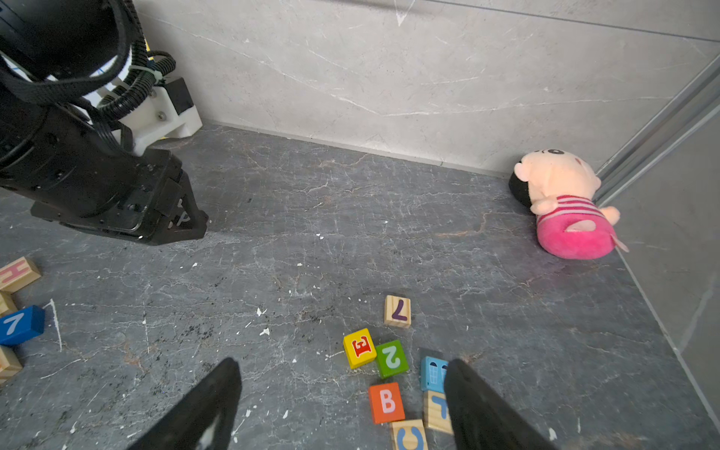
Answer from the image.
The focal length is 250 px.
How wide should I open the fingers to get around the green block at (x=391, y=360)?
0.032 m
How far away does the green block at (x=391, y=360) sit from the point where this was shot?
0.272 m
